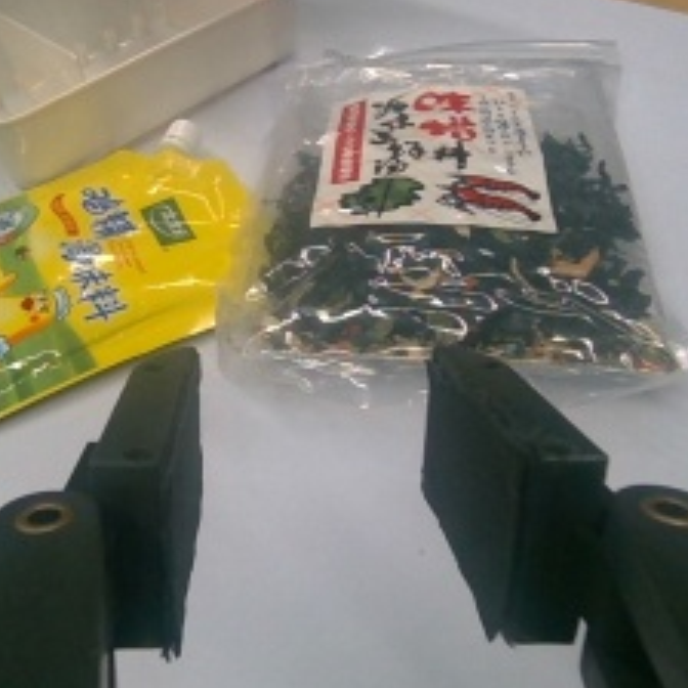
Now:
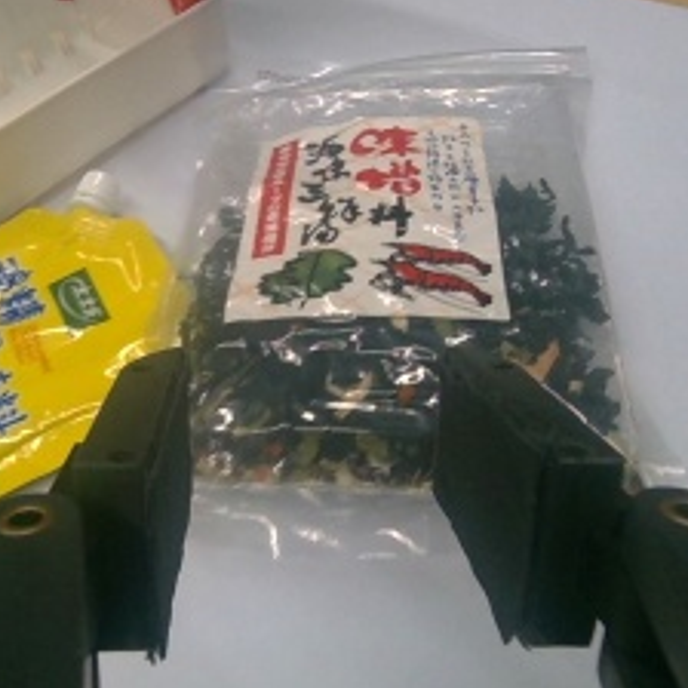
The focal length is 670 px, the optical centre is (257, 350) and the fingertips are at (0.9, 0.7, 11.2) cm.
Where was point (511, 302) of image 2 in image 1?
[557, 220]
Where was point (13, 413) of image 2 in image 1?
[115, 303]
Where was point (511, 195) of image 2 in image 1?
[554, 146]
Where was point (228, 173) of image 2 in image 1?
[303, 124]
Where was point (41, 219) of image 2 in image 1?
[131, 159]
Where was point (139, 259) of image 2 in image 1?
[222, 193]
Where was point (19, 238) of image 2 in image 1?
[112, 172]
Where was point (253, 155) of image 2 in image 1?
[325, 111]
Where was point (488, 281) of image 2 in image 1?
[538, 204]
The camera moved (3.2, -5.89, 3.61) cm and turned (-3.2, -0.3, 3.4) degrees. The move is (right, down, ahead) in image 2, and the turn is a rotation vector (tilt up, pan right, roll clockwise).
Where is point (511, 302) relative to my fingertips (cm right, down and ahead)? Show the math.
Same point in image 1: (557, 220)
Lens distortion: small
With the camera's turn undone = (557, 220) rotated by (3.2, 0.3, -3.4) degrees = (556, 162)
Shift in y = 162 − 302 = -140 px
Pixels from centre = 162 − 350 = -188 px
Depth = (focal length × move down − pixels from centre × move ahead) / shift = (670 × (-5.89) − (-188) × 3.61) / (-140) = (-3946.3 − (-678.68)) / (-140) = -3267.62 / (-140) = 23.3 cm
Right of the camera = (x − centre x) × depth / focal length = (511 − 257) × 23.3 / 670 = 8.8 cm
Down from the camera = (y − centre y) × depth / focal length = (302 − 350) × 23.3 / 670 = -1.7 cm
From the fingertips = (right, down, depth) − fingertips = (8.8, -1.7, 23.3) − (0.9, 0.7, 11.2) = (7.9, -2.4, 12.1) cm
Would closing now pinch that exact spot? no
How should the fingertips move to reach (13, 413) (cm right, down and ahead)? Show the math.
Same point in image 1: (115, 303)
Lens distortion: small
With the camera's turn undone = (115, 303) rotated by (3.2, 0.3, -3.4) degrees = (114, 274)
Shift in y = 274 − 413 = -139 px
Pixels from centre = 274 − 350 = -76 px
Depth = (focal length × move down − pixels from centre × move ahead) / shift = (670 × (-5.89) − (-76) × 3.61) / (-139) = (-3946.3 − (-274.36)) / (-139) = -3671.94 / (-139) = 26.4 cm
Right of the camera = (x − centre x) × depth / focal length = (13 − 257) × 26.4 / 670 = -9.6 cm
Down from the camera = (y − centre y) × depth / focal length = (413 − 350) × 26.4 / 670 = 2.5 cm
From the fingertips = (right, down, depth) − fingertips = (-9.6, 2.5, 26.4) − (0.9, 0.7, 11.2) = (-10.5, 1.8, 15.2) cm
Would closing now pinch that exact spot? no
